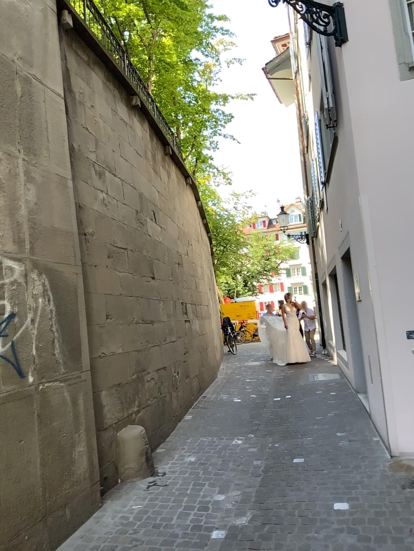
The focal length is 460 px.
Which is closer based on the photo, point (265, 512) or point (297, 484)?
point (265, 512)

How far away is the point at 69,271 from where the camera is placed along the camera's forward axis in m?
3.79

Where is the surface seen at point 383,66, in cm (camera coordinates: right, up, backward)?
(169, 199, -442)

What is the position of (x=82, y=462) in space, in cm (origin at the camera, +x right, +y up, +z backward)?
(-99, -149, -363)

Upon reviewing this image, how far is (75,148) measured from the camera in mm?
4426

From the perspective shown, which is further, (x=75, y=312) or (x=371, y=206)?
(x=371, y=206)

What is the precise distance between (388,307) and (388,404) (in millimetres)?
848

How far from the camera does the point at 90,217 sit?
14.8 feet

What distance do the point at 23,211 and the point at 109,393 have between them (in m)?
1.98

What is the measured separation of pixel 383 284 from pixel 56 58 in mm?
3560

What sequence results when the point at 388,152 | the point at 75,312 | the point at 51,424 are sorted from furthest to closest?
the point at 388,152, the point at 75,312, the point at 51,424

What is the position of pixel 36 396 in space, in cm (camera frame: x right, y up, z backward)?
(-118, -84, -317)

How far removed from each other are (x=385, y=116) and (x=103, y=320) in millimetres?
3351

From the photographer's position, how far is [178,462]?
15.4 feet

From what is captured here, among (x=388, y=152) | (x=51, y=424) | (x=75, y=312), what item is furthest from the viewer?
(x=388, y=152)

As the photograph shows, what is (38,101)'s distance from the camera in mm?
3695

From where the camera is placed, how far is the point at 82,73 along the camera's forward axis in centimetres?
497

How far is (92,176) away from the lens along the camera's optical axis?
4.78 meters

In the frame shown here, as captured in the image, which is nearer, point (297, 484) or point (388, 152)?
point (297, 484)

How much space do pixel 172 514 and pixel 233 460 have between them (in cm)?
116

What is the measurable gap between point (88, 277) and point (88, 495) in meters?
1.83

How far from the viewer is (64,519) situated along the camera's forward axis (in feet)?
10.8

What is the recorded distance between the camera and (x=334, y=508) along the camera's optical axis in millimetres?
3379
